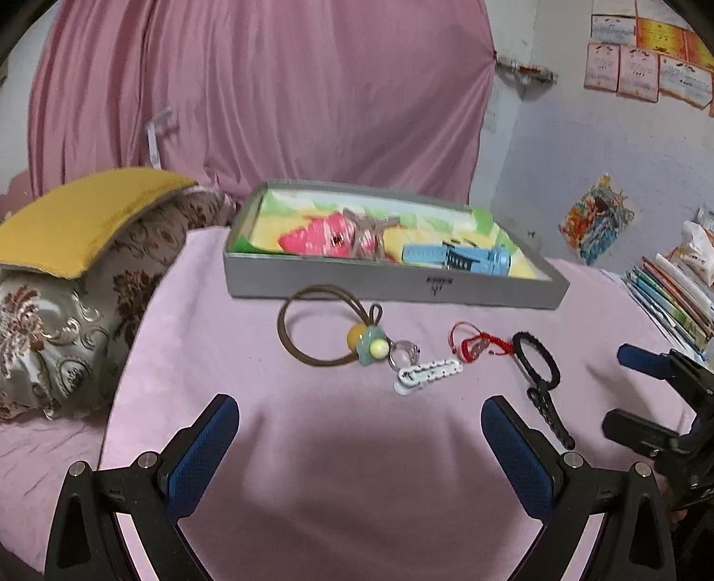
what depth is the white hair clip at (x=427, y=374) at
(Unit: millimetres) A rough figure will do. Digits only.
173
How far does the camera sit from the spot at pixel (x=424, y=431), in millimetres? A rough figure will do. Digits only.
144
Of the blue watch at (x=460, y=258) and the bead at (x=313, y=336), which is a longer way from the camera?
blue watch
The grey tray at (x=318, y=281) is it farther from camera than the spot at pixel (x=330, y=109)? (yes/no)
No
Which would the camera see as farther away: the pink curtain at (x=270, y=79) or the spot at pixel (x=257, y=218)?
pink curtain at (x=270, y=79)
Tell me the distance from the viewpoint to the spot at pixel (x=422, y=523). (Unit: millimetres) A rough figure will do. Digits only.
99
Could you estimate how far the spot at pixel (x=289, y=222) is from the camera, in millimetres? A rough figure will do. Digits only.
338
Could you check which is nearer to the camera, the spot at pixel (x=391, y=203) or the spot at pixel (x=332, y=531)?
spot at pixel (x=332, y=531)
